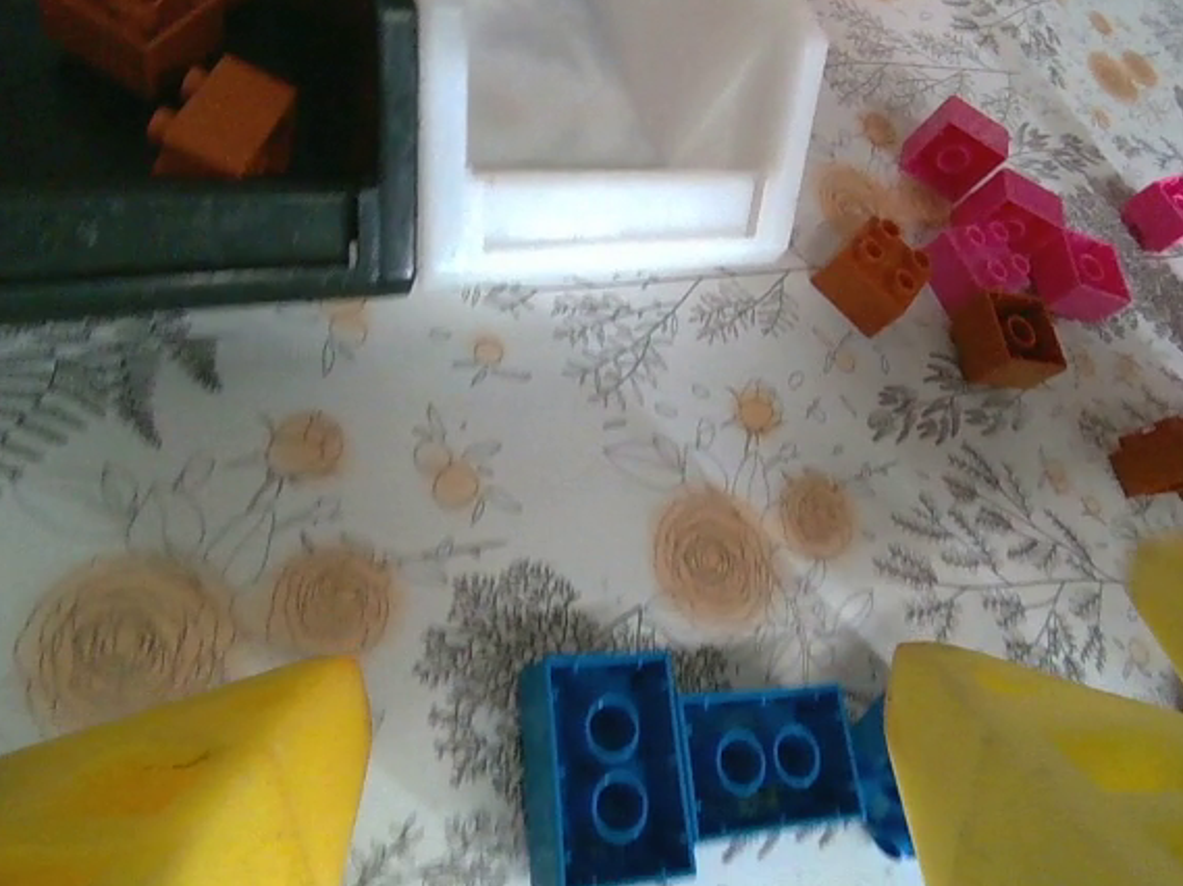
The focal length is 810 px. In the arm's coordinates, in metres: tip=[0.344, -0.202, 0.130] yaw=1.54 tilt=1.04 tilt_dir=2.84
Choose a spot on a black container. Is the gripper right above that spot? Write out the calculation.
Black container: at (148, 236)
Where the gripper would land: (430, 776)
Gap right in the picture ≈ -0.079 m
Gap up in the picture ≈ 0.098 m
Picture right, in the arm's axes = (cos(yaw), sin(yaw)) = (cos(1.54), sin(1.54)) = (0.031, 1.000)
Picture up, in the arm's axes = (-sin(yaw), cos(yaw)) = (-1.000, 0.031)
Move = gap right × picture right + gap up × picture up = -0.079 × (0.031, 1.000) + 0.098 × (-1.000, 0.031) = (-0.100, -0.076) m
Target = tip + move = (0.344, -0.202) + (-0.100, -0.076) = (0.244, -0.278) m
Distance to move = √((-0.100)² + (-0.076)²) = 0.126 m
Lined up (within 0.02 m)? 0.126 ≥ 0.02, so no
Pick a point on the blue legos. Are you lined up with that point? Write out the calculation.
Blue legos: at (601, 789)
Where the gripper would land: (430, 776)
Gap right in the picture ≈ 0.033 m
Gap up in the picture ≈ -0.004 m
Picture right, in the arm's axes = (cos(yaw), sin(yaw)) = (cos(1.54), sin(1.54)) = (0.031, 1.000)
Picture up, in the arm's axes = (-sin(yaw), cos(yaw)) = (-1.000, 0.031)
Move = gap right × picture right + gap up × picture up = 0.033 × (0.031, 1.000) + (-0.004) × (-1.000, 0.031) = (0.005, 0.033) m
Target = tip + move = (0.344, -0.202) + (0.005, 0.033) = (0.349, -0.169) m
Distance to move = √(0.005² + 0.033²) = 0.033 m
Lined up (within 0.02 m)? 0.033 ≥ 0.02, so no
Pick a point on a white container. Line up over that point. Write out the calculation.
White container: at (606, 229)
Where the gripper would land: (430, 776)
Gap right in the picture ≈ 0.026 m
Gap up in the picture ≈ 0.135 m
Picture right, in the arm's axes = (cos(yaw), sin(yaw)) = (cos(1.54), sin(1.54)) = (0.031, 1.000)
Picture up, in the arm's axes = (-sin(yaw), cos(yaw)) = (-1.000, 0.031)
Move = gap right × picture right + gap up × picture up = 0.026 × (0.031, 1.000) + 0.135 × (-1.000, 0.031) = (-0.134, 0.030) m
Target = tip + move = (0.344, -0.202) + (-0.134, 0.030) = (0.210, -0.172) m
Distance to move = √((-0.134)² + 0.030²) = 0.137 m
Lined up before the move (within 0.02 m)? 0.137 ≥ 0.02, so no
